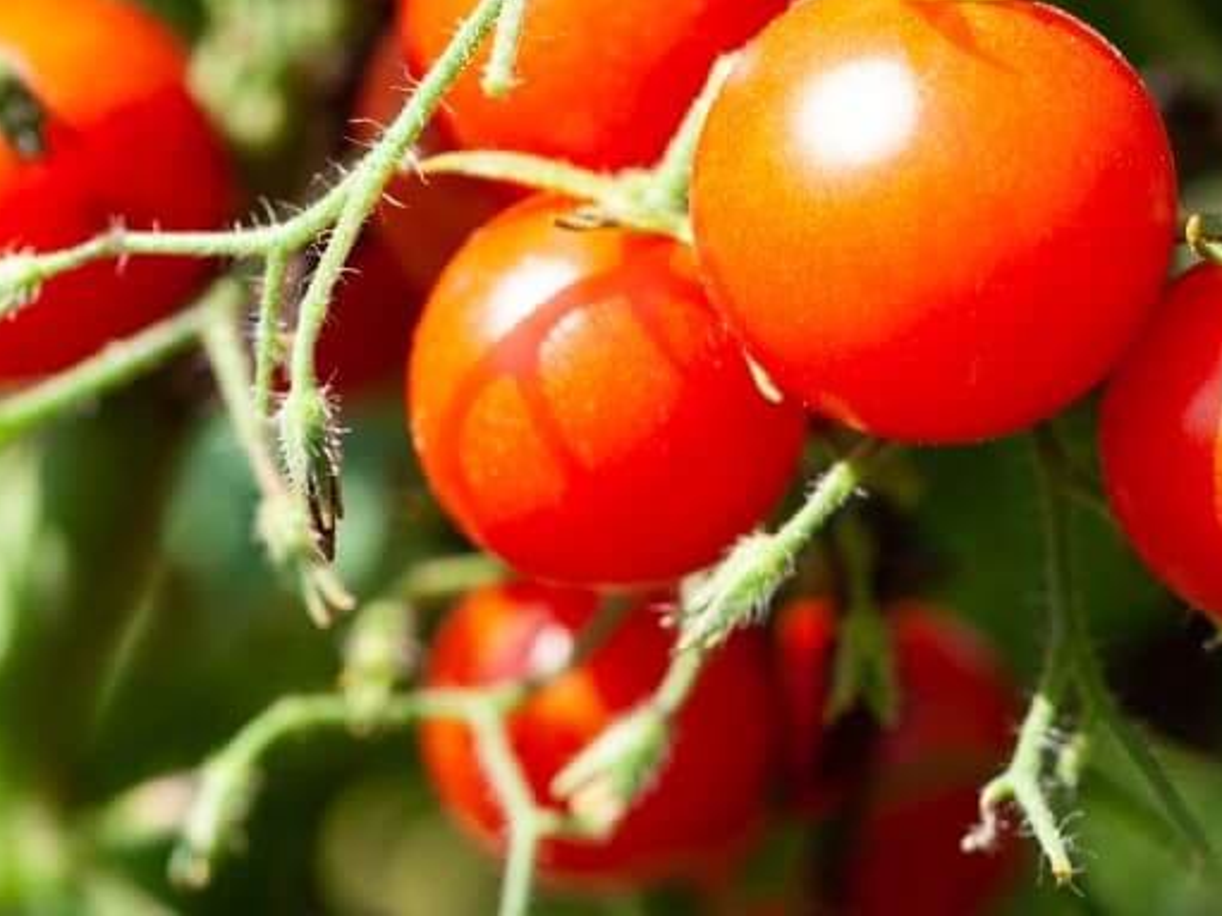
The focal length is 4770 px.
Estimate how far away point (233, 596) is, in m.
0.464
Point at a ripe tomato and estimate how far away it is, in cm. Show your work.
Position in the image: (933, 211)
Edge pixels: (692, 171), (1168, 252)
Span in the image = sqrt((1168 - 692)^2 + (252 - 171)^2) = 483 px
True span: about 2.9 cm
Depth = focal length * true span / span in the image = 4770 * 2.9 / 483 = 28.6 cm
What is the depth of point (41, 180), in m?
0.344
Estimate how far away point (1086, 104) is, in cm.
28.7
